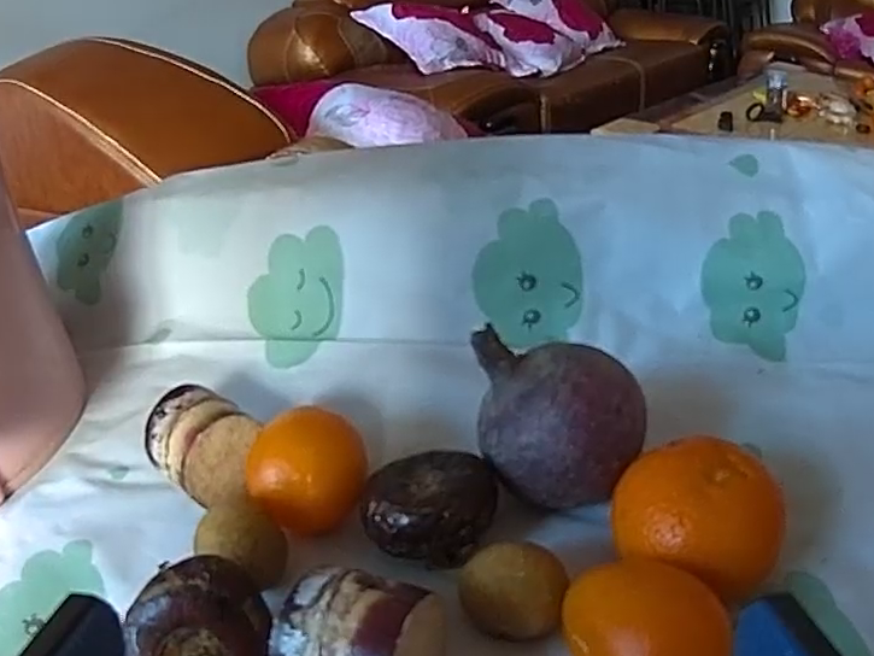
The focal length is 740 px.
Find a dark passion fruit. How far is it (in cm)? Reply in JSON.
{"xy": [428, 508], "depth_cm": 18.9}
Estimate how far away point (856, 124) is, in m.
1.572
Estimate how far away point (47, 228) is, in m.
0.342
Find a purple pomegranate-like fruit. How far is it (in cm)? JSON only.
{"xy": [561, 420], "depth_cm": 19.4}
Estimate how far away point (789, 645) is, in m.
0.086
